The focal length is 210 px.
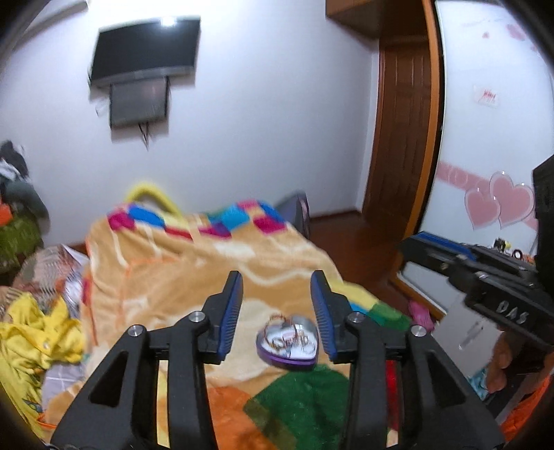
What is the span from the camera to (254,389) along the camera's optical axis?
23.4cm

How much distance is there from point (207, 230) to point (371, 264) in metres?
1.286

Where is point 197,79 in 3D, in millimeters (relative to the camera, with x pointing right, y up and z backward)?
(-533, 957, -1108)

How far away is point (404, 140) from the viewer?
1.610 m

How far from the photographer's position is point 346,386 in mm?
232

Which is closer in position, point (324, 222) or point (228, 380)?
point (228, 380)

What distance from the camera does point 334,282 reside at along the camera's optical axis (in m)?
0.477

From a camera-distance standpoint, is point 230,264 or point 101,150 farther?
point 101,150

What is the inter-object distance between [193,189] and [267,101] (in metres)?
0.844

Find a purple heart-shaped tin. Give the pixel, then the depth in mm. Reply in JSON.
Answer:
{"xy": [287, 346], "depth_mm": 294}

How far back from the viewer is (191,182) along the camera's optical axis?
4.627 feet

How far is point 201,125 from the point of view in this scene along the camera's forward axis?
1.271 metres

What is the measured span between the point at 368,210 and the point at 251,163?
1399 mm

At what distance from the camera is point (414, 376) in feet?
0.141

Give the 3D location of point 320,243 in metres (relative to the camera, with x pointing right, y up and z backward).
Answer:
(0.372, -0.173, -1.792)

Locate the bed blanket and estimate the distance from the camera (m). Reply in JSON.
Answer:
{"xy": [194, 263], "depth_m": 0.488}

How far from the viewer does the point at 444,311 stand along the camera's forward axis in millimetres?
920

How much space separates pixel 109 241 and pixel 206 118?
1.077 metres

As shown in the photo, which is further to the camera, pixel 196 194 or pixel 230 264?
pixel 196 194
